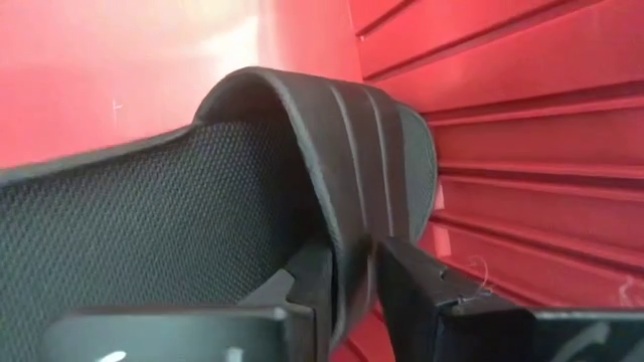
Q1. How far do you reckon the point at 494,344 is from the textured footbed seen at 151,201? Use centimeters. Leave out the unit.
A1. 8.1

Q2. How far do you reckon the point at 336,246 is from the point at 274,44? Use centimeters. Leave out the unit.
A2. 18.3

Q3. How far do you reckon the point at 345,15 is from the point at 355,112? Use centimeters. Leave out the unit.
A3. 16.9

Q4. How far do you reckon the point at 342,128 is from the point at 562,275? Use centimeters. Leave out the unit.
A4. 11.8

